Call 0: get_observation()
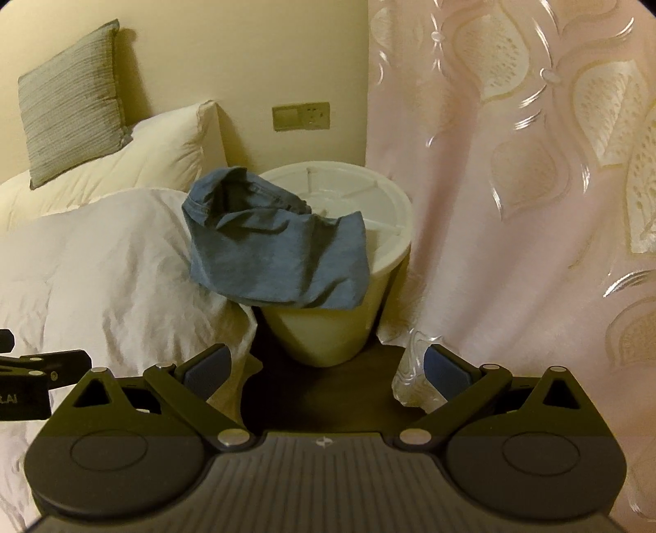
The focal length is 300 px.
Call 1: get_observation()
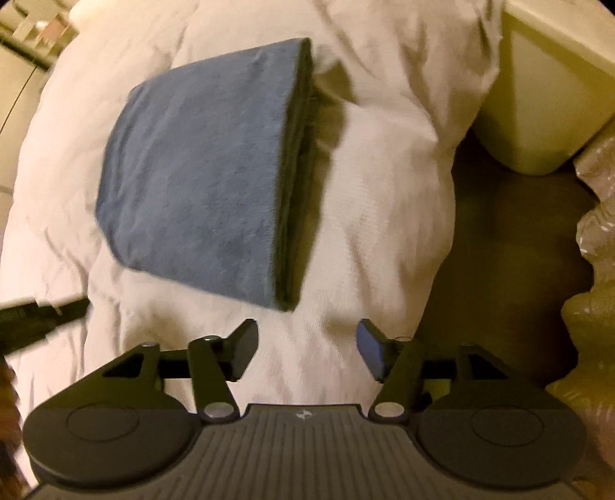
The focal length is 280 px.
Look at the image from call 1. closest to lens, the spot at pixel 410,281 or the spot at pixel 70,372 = spot at pixel 410,281
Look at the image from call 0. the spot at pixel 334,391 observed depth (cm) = 90.8
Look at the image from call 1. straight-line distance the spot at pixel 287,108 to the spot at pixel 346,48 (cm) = 11.3
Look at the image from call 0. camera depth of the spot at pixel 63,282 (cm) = 47.3
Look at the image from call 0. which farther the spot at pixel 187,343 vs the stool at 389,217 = stool at 389,217
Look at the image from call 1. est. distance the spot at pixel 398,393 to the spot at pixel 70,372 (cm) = 66.4
